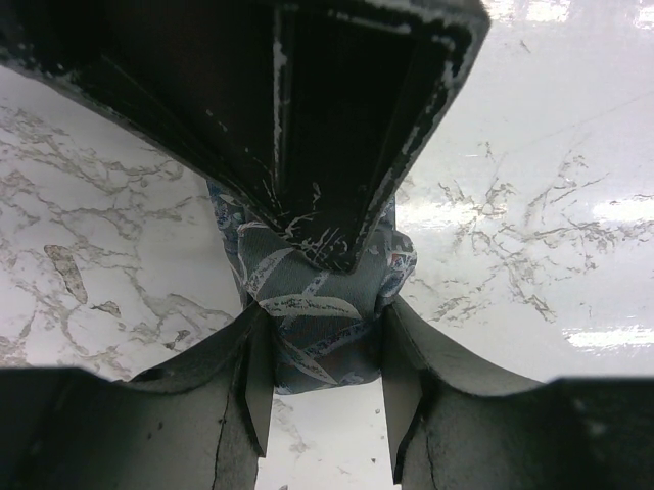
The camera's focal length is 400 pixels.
the marble seen at (525,201) lateral offset from jaws:
Right by 81 mm
the marble seen at (525,201) forward distance from tips along the tool axis:
38 mm
